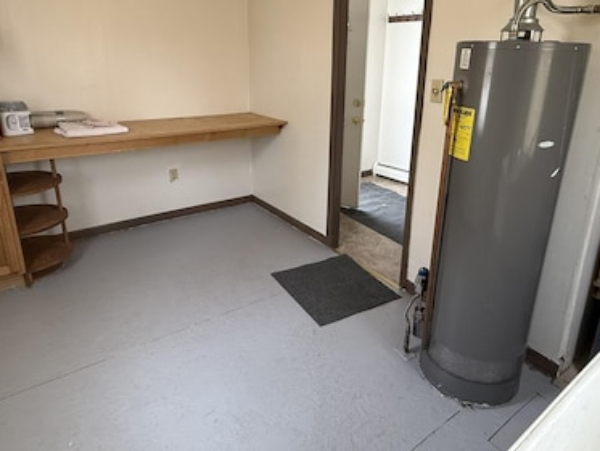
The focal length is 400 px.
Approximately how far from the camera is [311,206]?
129 inches

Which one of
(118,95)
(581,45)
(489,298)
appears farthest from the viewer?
(118,95)

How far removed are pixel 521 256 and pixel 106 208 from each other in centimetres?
305

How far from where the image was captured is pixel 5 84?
272 cm

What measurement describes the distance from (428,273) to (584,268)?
0.67m

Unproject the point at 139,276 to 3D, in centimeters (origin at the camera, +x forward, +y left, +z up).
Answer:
(281, 106, -31)

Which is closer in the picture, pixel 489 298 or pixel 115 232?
pixel 489 298

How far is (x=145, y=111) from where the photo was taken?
10.7 feet

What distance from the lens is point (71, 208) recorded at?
322 cm

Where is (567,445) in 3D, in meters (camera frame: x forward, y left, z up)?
(0.86, -0.56, -0.45)

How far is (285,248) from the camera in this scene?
3.17 metres

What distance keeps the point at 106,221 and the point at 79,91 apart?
104cm

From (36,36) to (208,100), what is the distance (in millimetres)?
1281

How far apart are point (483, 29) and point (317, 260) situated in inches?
73.7

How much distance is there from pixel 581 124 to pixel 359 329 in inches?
58.6

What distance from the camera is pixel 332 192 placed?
3.01 meters

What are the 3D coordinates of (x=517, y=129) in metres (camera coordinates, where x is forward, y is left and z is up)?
(1.35, -0.78, 0.35)

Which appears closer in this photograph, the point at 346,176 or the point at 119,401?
the point at 119,401

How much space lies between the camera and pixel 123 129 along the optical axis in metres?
2.79

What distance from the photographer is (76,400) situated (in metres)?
1.88

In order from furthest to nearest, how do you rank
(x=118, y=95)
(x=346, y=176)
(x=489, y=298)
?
(x=346, y=176) → (x=118, y=95) → (x=489, y=298)

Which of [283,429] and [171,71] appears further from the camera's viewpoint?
[171,71]

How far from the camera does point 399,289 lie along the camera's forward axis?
8.68 feet
